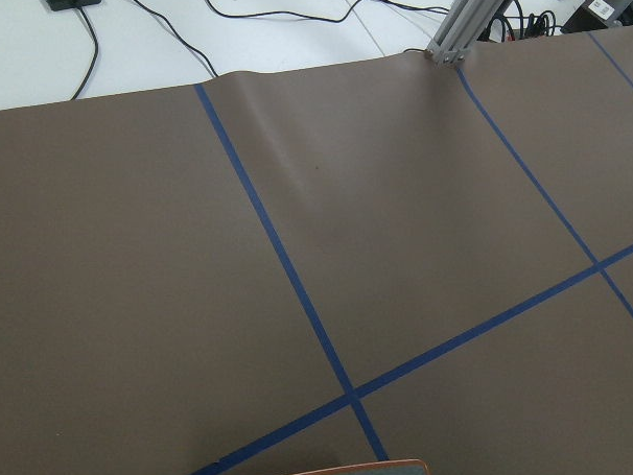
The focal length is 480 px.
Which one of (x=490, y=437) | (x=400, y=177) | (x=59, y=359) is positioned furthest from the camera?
(x=400, y=177)

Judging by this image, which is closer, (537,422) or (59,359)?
(59,359)

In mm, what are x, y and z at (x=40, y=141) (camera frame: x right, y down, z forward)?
(-276, -96, 487)

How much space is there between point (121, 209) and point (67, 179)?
2.37 inches

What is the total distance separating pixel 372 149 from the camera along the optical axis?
0.616 meters

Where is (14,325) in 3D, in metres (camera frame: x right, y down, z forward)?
(-0.249, 0.072, 0.402)

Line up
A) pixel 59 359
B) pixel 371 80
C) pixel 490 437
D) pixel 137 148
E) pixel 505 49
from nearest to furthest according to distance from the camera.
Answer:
pixel 59 359 < pixel 490 437 < pixel 137 148 < pixel 371 80 < pixel 505 49

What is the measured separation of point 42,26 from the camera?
69.1 centimetres

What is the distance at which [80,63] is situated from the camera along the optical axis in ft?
2.232

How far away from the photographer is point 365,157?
0.606 metres

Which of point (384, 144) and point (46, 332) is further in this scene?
point (384, 144)

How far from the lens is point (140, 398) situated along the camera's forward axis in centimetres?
40.3

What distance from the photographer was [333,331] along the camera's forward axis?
0.482 metres

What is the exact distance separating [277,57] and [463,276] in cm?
48.1

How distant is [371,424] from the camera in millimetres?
449

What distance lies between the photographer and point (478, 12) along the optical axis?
0.666m

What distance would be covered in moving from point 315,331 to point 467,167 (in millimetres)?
328

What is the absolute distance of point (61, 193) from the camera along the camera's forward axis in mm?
468

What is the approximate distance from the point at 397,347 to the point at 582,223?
0.359 meters

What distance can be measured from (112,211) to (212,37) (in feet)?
1.409

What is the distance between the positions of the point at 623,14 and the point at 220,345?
1.302 m

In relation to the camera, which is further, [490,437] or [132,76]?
[132,76]

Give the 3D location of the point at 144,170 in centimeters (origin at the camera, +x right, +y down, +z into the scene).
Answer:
(-17.8, -7.0, 50.7)
